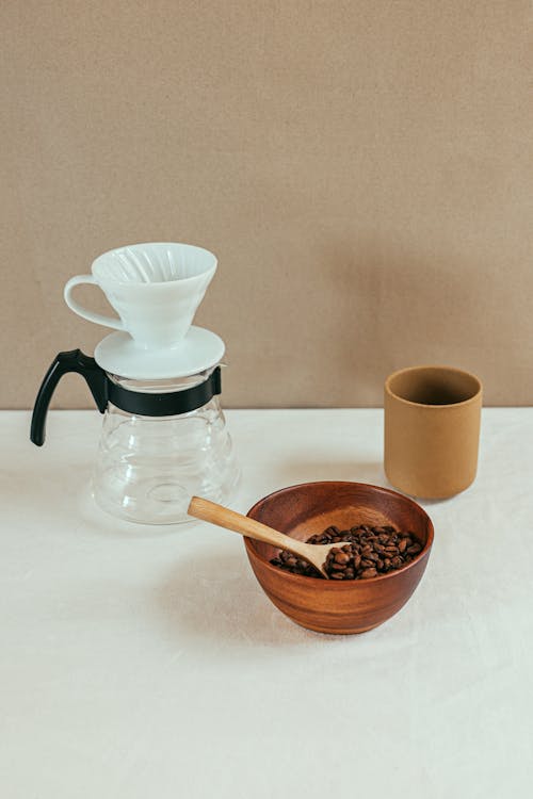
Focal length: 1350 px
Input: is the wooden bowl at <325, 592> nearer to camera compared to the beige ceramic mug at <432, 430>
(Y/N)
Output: Y
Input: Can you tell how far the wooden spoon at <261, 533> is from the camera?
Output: 104.9cm, roughly.
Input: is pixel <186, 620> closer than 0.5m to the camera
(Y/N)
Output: N
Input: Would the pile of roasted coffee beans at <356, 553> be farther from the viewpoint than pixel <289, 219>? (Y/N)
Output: N
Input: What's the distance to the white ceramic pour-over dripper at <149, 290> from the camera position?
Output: Around 109.3cm.
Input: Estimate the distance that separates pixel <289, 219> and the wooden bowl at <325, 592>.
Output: 43.6cm
